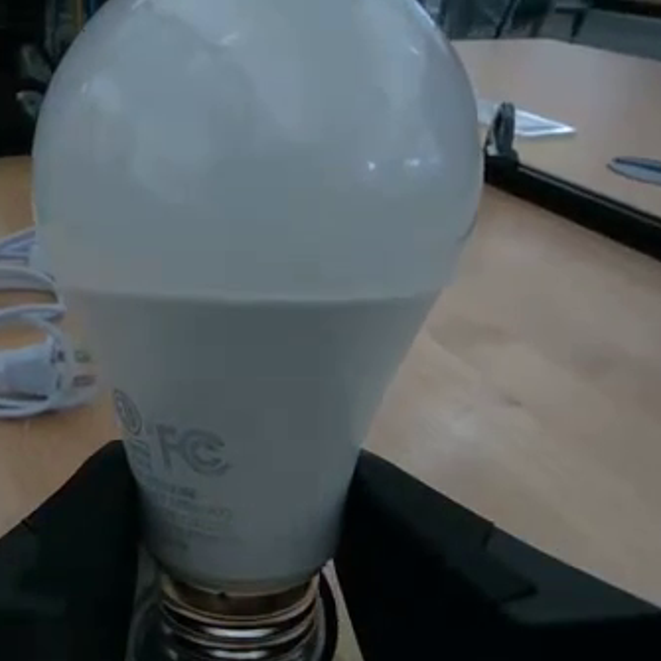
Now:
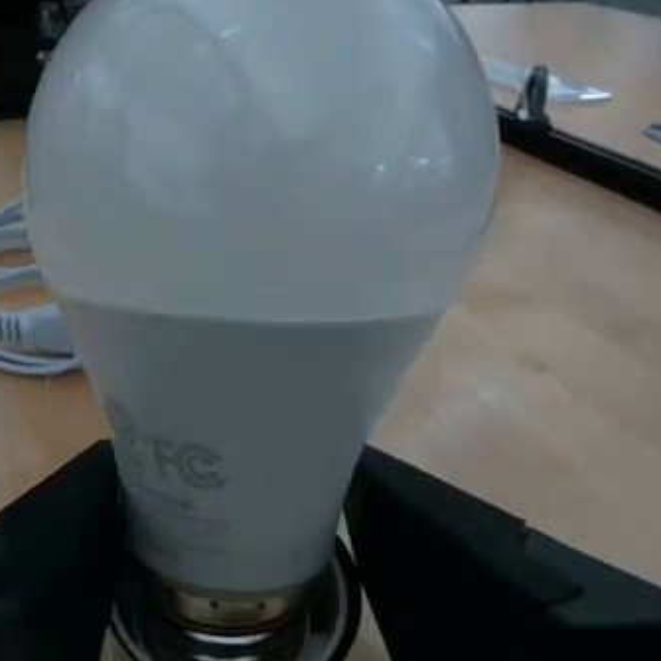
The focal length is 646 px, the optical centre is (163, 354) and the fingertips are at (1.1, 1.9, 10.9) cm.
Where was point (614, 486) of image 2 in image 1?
[586, 520]
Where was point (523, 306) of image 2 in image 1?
[497, 341]
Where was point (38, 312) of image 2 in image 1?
[14, 355]
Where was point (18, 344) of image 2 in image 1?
out of view
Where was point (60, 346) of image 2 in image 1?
[35, 387]
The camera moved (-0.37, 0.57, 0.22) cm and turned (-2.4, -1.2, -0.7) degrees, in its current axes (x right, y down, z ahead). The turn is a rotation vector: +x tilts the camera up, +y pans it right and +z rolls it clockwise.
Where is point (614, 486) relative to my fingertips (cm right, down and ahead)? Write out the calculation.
In image 1: (586, 520)
Lens distortion: small
With the camera's turn undone = (586, 520) rotated by (2.4, 1.2, 0.7) degrees = (599, 499)
Disparity in x = 599 - 614 = -15 px
Pixels from centre = 599 - 163 = 436 px
Depth = (focal length * move right - pixels from centre * move ahead) / disparity = (646 * (-0.37) - 436 * 0.22) / (-15) = (-239.02 - 95.92) / (-15) = -334.94 / (-15) = 22.3 cm
Right of the camera ≈ 15.8 cm
Down from the camera ≈ 4.6 cm
From the fingertips = (right, down, depth) - fingertips = (15.8, 4.6, 22.3) - (1.1, 1.9, 10.9) = (14.7, 2.7, 11.4) cm
Between the fingers? no
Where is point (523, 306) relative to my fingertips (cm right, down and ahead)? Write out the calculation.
In image 1: (497, 341)
Lens distortion: small
With the camera's turn undone = (497, 341) rotated by (2.4, 1.2, 0.7) degrees = (515, 318)
Disparity in y = 318 - 306 = 12 px
Pixels from centre = 318 - 354 = -36 px
Depth = (focal length * move down - pixels from centre * move ahead) / disparity = (646 * 0.57 - (-36) * 0.22) / 12 = (368.22 - (-7.92)) / 12 = 376.14 / 12 = 31.3 cm
Right of the camera ≈ 17.6 cm
Down from the camera ≈ -2.3 cm
From the fingertips = (right, down, depth) - fingertips = (17.6, -2.3, 31.3) - (1.1, 1.9, 10.9) = (16.5, -4.2, 20.4) cm
Between the fingers? no
